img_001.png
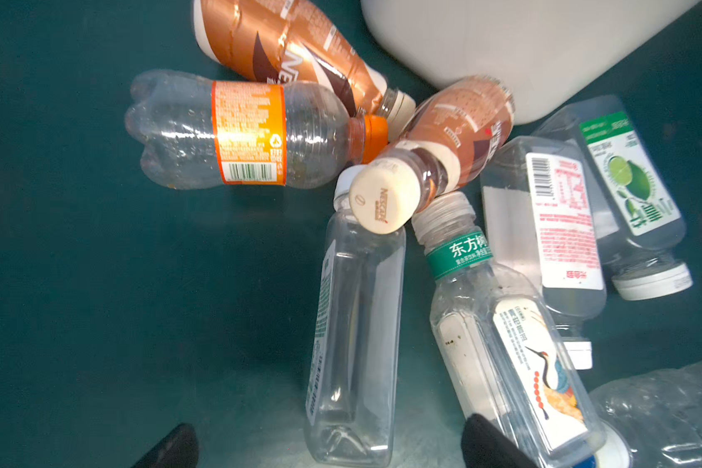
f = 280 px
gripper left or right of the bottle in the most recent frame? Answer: right
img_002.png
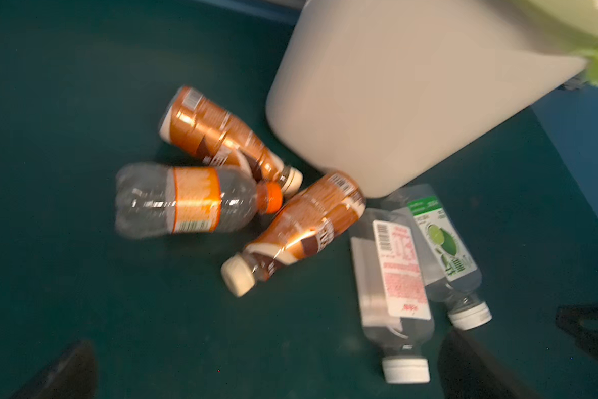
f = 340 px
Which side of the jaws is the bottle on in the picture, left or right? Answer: left
